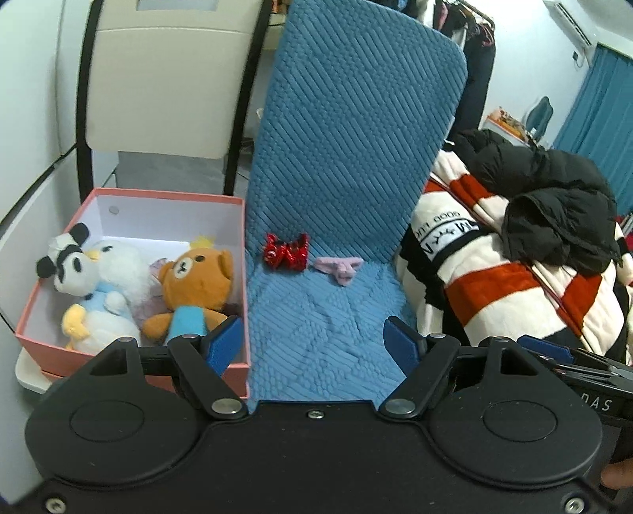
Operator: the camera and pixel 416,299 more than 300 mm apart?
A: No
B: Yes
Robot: B
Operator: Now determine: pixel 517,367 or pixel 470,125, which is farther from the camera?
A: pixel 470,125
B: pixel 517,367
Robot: A
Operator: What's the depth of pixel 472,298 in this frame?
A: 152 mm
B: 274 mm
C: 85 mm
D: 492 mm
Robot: D
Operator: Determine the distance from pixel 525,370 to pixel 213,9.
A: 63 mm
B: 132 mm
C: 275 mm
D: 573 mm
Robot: D
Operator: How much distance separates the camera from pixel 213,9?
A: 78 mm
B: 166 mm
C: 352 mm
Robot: C
